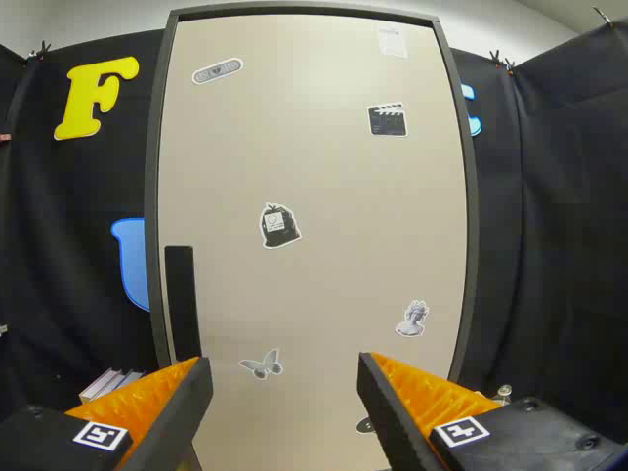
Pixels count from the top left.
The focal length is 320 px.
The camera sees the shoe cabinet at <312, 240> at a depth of forty centimetres.
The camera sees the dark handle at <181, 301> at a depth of thirty-eight centimetres.
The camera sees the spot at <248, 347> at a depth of thirty-nine centimetres.
